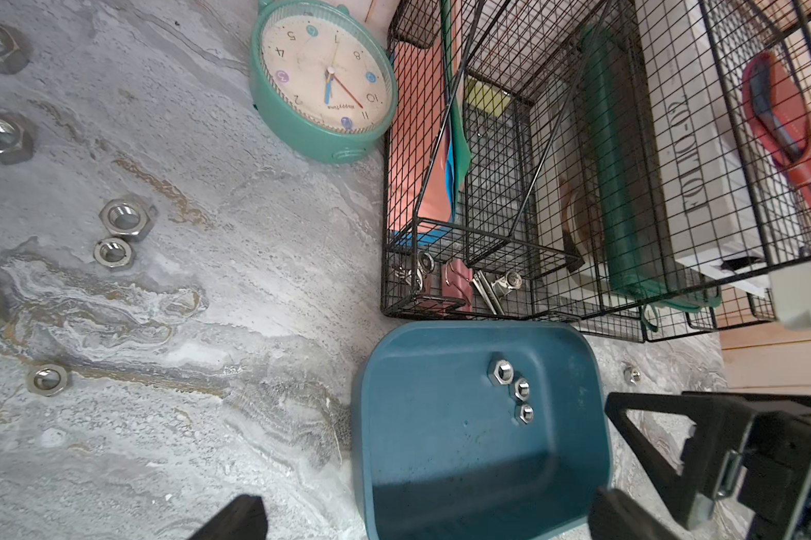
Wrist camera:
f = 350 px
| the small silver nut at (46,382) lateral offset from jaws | left by 0.22 metres |
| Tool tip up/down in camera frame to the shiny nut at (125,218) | up |
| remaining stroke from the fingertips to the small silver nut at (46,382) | 0.10 metres |
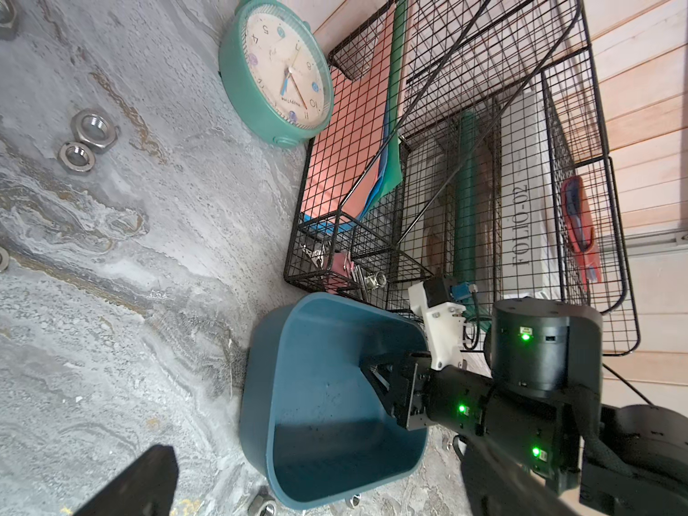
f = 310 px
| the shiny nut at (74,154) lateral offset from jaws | left by 0.17 metres |
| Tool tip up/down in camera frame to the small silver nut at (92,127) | up |
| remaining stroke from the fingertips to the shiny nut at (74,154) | 0.16 metres |
